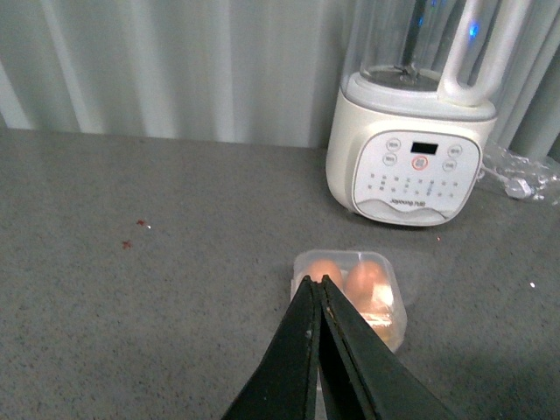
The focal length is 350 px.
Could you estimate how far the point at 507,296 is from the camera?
390 millimetres

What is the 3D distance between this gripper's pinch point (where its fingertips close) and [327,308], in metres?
0.020

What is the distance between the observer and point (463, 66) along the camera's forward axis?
39.5 cm

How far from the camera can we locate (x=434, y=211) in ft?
1.457

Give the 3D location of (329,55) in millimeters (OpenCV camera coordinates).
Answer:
(84, -267, 583)

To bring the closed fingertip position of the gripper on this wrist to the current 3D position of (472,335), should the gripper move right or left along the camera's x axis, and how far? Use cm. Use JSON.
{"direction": "right", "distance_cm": 18.2}

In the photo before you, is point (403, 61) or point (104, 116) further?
point (104, 116)

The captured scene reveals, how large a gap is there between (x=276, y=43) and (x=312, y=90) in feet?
0.325

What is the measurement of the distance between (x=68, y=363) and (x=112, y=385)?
0.158 ft

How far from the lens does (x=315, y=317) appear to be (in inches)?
3.10

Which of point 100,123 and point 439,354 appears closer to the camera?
point 439,354

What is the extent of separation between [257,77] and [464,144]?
1.209ft

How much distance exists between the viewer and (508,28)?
1.160 feet

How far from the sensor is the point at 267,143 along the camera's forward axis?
2.217ft

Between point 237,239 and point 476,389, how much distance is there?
296 millimetres

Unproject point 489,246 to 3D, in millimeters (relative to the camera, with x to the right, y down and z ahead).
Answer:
(284, 42, 469)

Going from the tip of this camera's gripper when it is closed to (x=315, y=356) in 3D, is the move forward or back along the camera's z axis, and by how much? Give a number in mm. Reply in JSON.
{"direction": "back", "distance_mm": 33}

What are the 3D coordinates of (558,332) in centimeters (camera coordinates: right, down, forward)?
(28.2, 11.9, 35.0)

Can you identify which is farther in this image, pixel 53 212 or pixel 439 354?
pixel 53 212

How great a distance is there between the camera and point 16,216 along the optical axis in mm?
472

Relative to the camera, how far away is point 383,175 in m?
0.423

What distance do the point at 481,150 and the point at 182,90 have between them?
49.6 centimetres

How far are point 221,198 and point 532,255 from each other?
1.429ft

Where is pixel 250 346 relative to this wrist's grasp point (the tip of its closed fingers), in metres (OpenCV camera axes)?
(-0.035, 0.099, 0.216)

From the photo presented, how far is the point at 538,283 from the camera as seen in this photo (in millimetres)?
412

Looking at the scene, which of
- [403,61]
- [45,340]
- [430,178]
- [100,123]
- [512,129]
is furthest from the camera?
[100,123]

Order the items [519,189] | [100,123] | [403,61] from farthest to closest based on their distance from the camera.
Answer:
[100,123]
[519,189]
[403,61]
